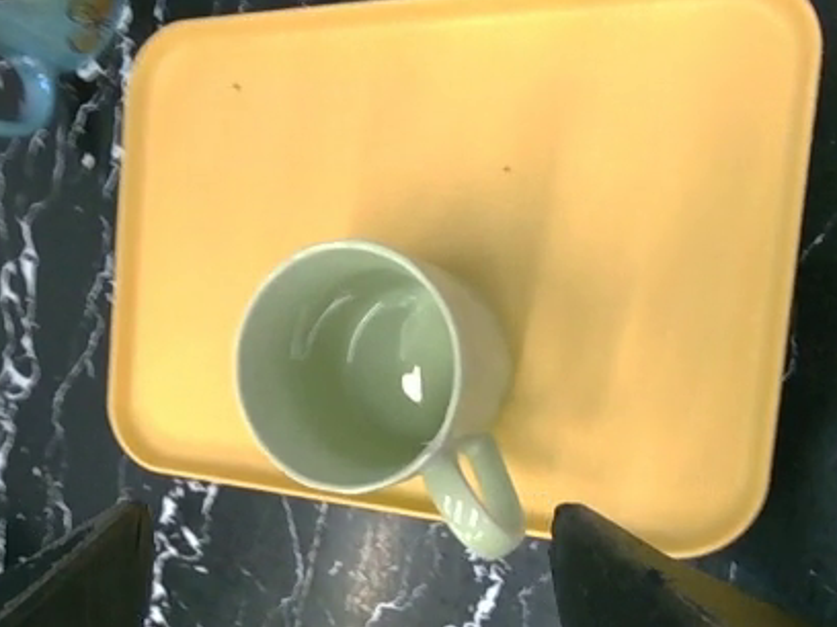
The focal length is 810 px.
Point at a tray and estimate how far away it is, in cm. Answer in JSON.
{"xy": [589, 148], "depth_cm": 32.3}
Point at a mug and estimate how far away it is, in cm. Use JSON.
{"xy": [372, 359], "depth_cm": 35.8}
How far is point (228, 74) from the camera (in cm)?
38.8
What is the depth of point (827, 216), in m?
0.292
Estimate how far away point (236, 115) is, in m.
0.388
